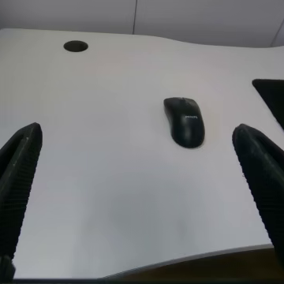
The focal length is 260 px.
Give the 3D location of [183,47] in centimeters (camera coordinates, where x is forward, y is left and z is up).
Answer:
(66.5, -10.5, 24.2)

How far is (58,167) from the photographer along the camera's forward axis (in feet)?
1.168

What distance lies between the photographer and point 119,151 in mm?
393

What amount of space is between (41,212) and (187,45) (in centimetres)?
55.2

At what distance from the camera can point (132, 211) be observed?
0.326 metres

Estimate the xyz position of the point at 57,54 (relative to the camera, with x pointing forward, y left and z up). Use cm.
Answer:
(57.1, 19.6, 20.4)

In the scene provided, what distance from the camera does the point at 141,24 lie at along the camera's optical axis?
70.4cm

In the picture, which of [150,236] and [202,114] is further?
[202,114]

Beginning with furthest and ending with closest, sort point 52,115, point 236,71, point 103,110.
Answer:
1. point 236,71
2. point 103,110
3. point 52,115

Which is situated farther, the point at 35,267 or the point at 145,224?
the point at 145,224

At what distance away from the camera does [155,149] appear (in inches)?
16.02

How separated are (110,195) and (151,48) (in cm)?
43.9

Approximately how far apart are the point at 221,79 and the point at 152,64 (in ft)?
0.510

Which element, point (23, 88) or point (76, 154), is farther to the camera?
point (23, 88)

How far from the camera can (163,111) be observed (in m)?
0.476

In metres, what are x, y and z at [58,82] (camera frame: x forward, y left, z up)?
(0.497, 0.167, 0.120)

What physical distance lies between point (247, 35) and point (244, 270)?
650 mm

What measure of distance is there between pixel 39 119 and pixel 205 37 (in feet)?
1.781

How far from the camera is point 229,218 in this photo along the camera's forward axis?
342 millimetres

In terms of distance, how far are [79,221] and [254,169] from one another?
0.814 feet

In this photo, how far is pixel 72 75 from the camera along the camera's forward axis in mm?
521

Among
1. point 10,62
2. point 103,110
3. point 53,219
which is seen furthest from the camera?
point 10,62

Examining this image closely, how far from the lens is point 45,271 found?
0.261 metres
